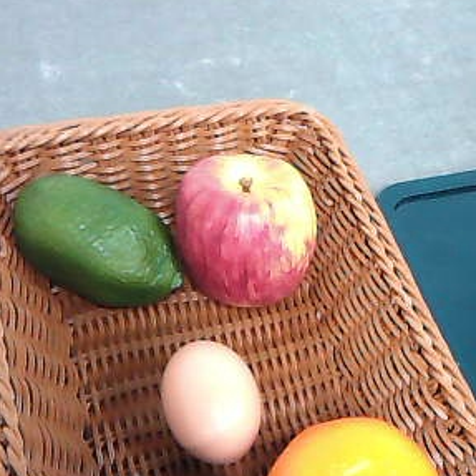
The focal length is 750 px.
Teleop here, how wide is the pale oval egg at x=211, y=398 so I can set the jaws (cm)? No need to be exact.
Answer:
It's about 4 centimeters across.
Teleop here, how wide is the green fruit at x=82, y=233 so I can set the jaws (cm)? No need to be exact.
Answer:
It's about 5 centimeters across.
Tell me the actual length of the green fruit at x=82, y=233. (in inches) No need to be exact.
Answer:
I'd guess 3 inches.
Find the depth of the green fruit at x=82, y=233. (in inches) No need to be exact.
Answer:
Roughly 14 inches from the viewpoint.
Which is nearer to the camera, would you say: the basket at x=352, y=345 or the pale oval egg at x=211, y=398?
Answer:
The pale oval egg, it seems.
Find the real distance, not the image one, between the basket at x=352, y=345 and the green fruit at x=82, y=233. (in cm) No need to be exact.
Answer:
About 14 centimeters apart.
